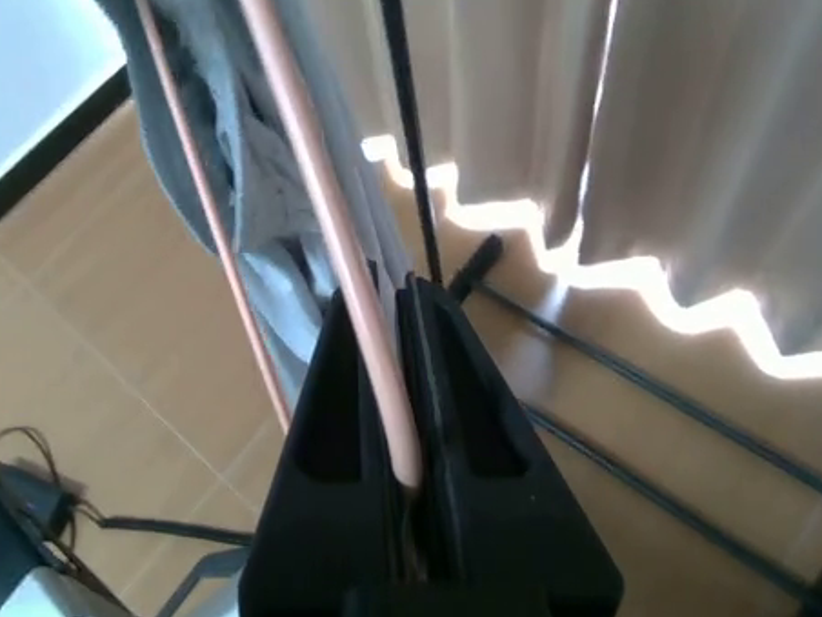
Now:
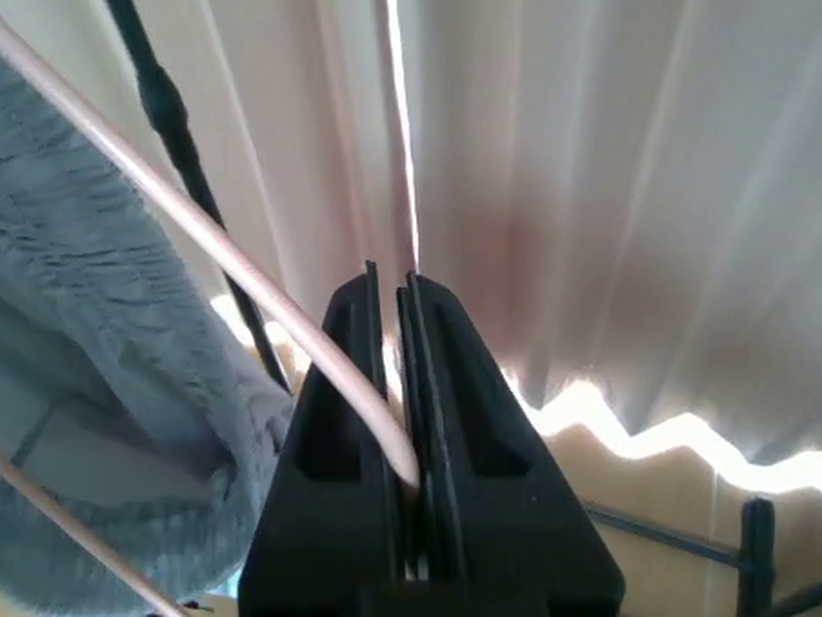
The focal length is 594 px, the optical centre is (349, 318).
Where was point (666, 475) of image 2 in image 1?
[809, 401]
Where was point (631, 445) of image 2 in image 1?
[781, 363]
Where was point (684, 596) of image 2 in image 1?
[782, 519]
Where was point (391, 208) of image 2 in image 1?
[583, 49]
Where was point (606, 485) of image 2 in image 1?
[736, 396]
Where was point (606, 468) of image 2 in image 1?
[742, 380]
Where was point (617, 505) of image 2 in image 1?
[740, 419]
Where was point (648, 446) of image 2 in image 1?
[800, 369]
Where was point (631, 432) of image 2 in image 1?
[785, 351]
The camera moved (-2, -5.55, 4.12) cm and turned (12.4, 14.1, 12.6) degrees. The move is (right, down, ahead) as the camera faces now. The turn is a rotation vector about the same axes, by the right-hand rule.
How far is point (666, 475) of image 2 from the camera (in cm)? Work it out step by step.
Same point in image 1: (809, 401)
Lens distortion: small
With the camera's turn undone = (809, 401) rotated by (-12.4, -14.1, -12.6) degrees = (639, 437)
Shift in y = 437 - 475 = -38 px
Pixels from centre = 437 - 318 = 119 px
Depth = (focal length × move down - pixels from centre × move ahead) / shift = (594 × (-5.55) - 119 × 4.12) / (-38) = (-3296.7 - 490.28) / (-38) = -3786.98 / (-38) = 99.7 cm
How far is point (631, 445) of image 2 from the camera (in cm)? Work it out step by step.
Same point in image 1: (781, 363)
Lens distortion: small
With the camera's turn undone = (781, 363) rotated by (-12.4, -14.1, -12.6) degrees = (608, 409)
Shift in y = 409 - 445 = -36 px
Pixels from centre = 409 - 318 = 91 px
Depth = (focal length × move down - pixels from centre × move ahead) / shift = (594 × (-5.55) - 91 × 4.12) / (-36) = (-3296.7 - 374.92) / (-36) = -3671.62 / (-36) = 102.0 cm
